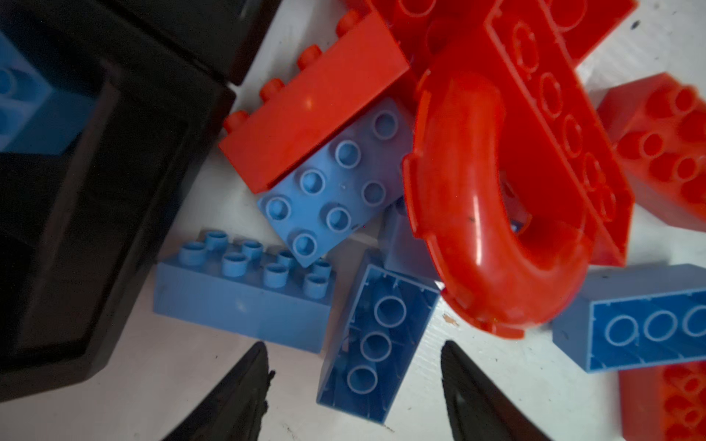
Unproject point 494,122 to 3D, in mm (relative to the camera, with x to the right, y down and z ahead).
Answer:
(36, -23, 64)

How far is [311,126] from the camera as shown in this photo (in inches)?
3.18

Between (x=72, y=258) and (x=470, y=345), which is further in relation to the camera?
(x=470, y=345)

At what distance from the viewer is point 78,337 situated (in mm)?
91

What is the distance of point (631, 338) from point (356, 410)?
119 mm

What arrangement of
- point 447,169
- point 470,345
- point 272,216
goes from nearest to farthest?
point 447,169, point 272,216, point 470,345

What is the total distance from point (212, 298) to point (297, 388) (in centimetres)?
7.5

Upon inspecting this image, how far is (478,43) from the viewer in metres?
0.061

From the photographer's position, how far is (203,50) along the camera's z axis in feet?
0.230

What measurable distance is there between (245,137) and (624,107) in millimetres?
142

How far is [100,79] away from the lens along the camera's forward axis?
63 millimetres

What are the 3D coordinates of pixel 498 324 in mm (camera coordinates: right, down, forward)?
(42, 30, 72)

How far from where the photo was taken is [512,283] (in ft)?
0.219

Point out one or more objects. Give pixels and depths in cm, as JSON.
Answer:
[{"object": "upturned blue brick", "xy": [376, 343], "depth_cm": 11.0}]

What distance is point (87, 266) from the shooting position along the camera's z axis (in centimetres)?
8.1

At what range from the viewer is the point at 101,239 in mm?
80

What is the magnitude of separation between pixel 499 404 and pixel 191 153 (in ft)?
0.381

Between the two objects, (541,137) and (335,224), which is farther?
(335,224)
